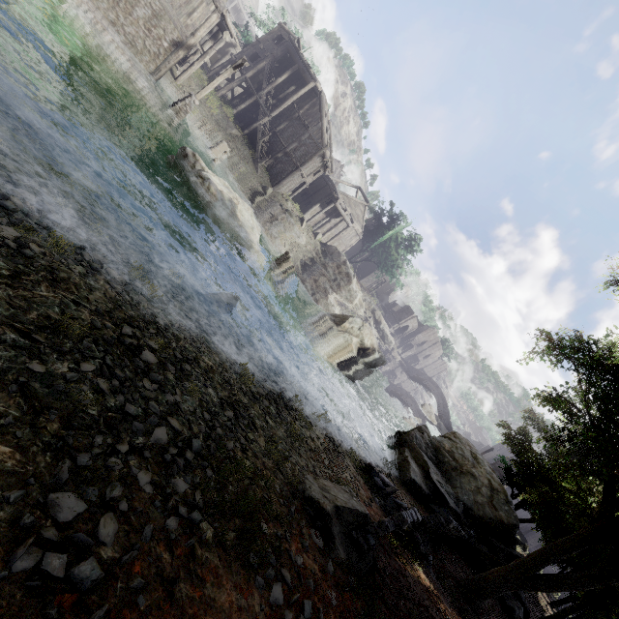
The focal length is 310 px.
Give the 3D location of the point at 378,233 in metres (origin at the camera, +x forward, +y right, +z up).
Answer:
(50.84, 11.36, 12.47)

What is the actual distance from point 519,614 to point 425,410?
119 feet

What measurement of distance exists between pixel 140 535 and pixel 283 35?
1548 inches

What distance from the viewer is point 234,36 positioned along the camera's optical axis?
71.9 ft

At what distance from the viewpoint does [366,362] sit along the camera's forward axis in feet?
74.1

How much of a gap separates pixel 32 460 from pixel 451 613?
8683mm

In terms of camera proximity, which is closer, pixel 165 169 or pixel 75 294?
pixel 75 294

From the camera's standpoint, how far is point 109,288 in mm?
5090

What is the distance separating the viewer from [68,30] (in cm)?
1334

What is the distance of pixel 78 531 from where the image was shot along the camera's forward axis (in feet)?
7.28

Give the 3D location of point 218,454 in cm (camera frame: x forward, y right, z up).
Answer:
(404, -119, -189)

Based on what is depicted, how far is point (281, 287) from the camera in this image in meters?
19.7

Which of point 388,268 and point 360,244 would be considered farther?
point 360,244

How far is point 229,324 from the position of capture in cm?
917

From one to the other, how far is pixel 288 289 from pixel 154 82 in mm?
14138

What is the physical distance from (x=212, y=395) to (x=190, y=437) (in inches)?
51.9

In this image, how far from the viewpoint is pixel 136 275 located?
6102 millimetres

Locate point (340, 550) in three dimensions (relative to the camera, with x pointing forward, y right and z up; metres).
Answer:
(4.64, 0.47, -3.62)

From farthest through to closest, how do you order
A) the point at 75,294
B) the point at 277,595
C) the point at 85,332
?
the point at 75,294 > the point at 85,332 > the point at 277,595

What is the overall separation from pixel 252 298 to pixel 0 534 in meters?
12.7

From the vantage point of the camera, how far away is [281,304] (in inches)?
740

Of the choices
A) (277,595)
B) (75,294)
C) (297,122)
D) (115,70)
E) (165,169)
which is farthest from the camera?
(297,122)

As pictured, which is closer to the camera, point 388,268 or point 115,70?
point 115,70
